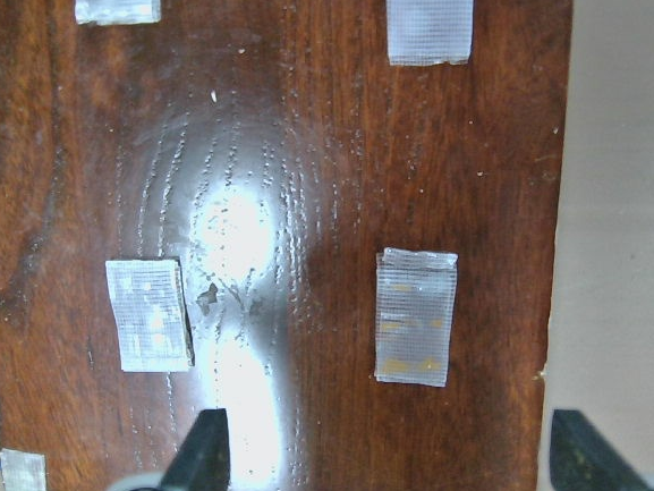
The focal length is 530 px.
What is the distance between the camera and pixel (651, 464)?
45.0 cm

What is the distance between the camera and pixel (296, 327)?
23.1 cm

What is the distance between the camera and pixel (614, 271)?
41.8 cm

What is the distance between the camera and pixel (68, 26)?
21.4 cm

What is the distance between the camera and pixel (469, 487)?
24.1 cm

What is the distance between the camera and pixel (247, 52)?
21.0 cm

